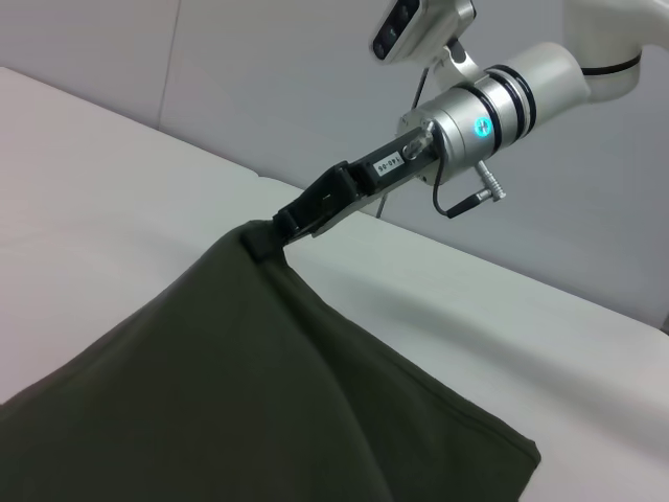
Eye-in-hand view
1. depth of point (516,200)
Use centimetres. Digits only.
80.1
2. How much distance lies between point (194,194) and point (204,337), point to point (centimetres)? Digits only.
34.1
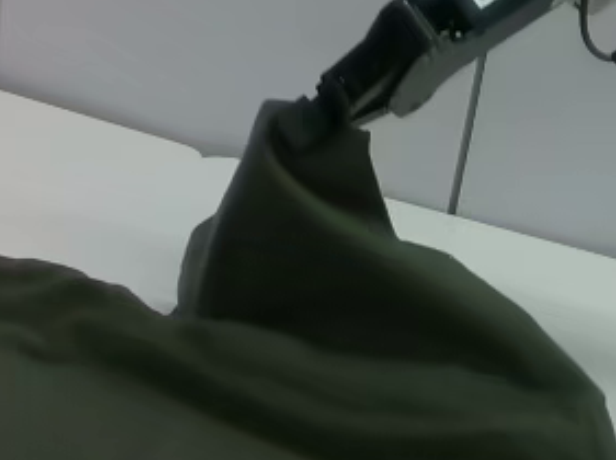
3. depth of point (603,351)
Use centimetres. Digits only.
69.6
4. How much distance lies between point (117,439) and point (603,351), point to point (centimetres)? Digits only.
29.1
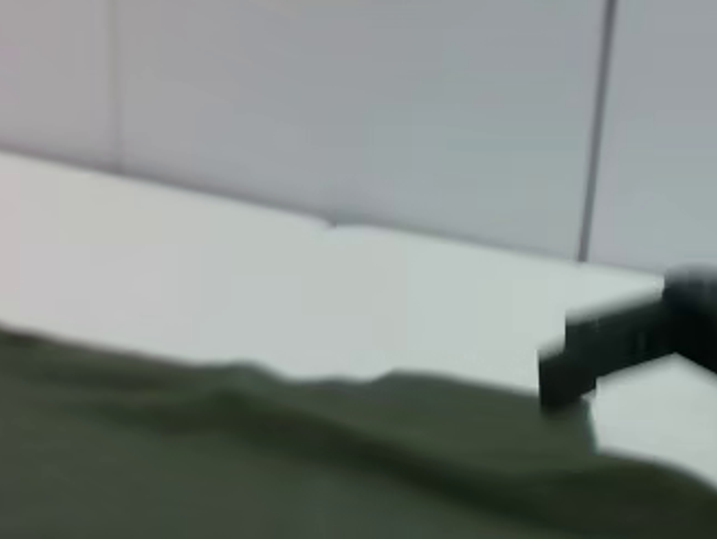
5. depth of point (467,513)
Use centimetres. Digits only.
52.3
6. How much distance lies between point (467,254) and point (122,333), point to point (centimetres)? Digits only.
27.0
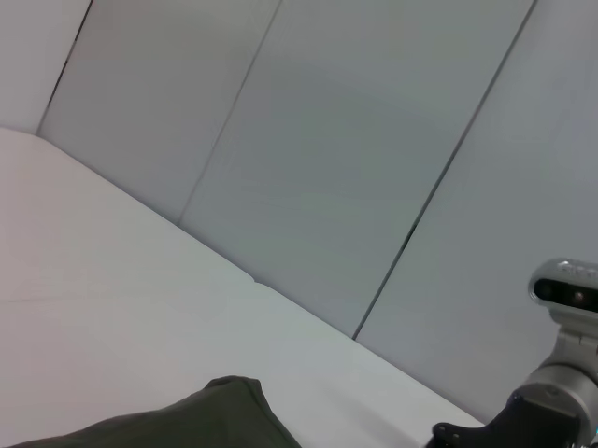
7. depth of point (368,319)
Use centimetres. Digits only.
84.8
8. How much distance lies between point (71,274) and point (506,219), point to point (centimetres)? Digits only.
55.3
